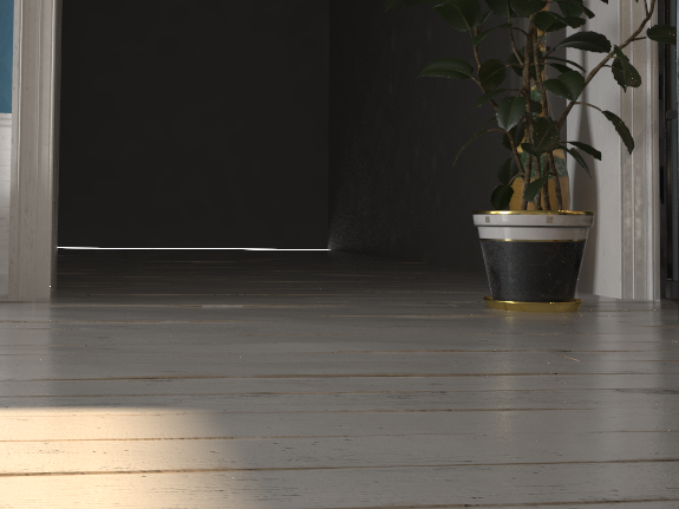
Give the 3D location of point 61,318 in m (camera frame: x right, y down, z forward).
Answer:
(-0.71, 0.16, 2.64)

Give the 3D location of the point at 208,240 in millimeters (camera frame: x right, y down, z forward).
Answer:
(-1190, -128, 9440)

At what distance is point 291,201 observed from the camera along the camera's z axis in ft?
31.5

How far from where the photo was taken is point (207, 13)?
369 inches

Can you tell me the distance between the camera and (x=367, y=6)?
26.8 feet

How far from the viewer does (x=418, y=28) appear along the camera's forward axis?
6.86m

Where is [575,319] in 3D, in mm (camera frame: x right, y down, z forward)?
(638, 173, 2934)

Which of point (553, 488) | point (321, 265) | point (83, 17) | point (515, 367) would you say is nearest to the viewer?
point (553, 488)

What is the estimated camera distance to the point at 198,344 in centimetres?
216

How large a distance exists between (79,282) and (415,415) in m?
2.93

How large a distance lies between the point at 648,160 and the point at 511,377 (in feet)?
7.07

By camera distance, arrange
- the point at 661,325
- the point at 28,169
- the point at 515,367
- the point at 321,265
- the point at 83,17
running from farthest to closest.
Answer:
the point at 83,17 > the point at 321,265 > the point at 28,169 > the point at 661,325 > the point at 515,367

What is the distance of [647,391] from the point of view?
1683mm

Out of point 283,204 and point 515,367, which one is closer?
point 515,367

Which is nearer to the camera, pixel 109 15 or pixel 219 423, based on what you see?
pixel 219 423

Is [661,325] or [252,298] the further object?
[252,298]

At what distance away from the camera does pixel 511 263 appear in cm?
314

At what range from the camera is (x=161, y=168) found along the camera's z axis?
30.6 feet

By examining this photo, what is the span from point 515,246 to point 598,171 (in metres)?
0.92

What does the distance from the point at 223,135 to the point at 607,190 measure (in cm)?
602

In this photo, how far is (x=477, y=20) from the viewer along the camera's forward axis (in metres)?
3.19

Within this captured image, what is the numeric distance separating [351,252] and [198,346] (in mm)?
6633

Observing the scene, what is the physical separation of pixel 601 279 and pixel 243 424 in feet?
9.07
